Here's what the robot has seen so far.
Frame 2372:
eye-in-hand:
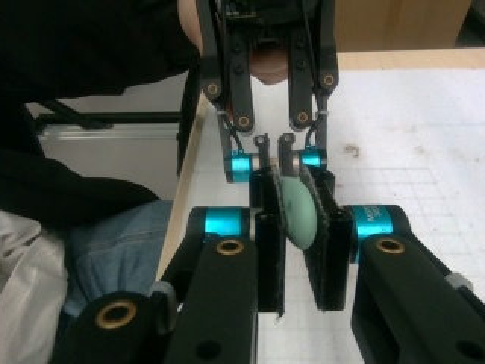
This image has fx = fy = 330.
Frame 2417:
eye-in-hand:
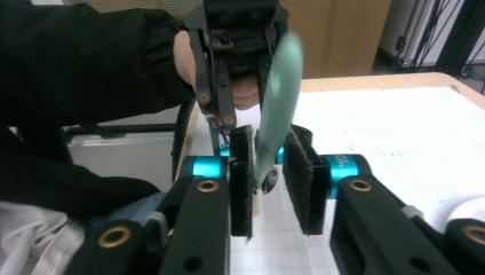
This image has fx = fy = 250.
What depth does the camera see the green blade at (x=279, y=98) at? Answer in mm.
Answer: 81
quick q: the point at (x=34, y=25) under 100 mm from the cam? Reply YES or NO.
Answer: NO
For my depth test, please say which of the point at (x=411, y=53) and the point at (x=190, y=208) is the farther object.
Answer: point at (x=411, y=53)
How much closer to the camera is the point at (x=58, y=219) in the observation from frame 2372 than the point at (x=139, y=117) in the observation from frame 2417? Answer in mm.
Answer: 1306
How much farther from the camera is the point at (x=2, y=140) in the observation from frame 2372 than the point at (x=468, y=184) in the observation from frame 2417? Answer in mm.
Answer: 111
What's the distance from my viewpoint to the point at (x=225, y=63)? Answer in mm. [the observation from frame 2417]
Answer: 182
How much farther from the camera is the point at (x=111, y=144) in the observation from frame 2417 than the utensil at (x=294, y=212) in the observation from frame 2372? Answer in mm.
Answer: 1374
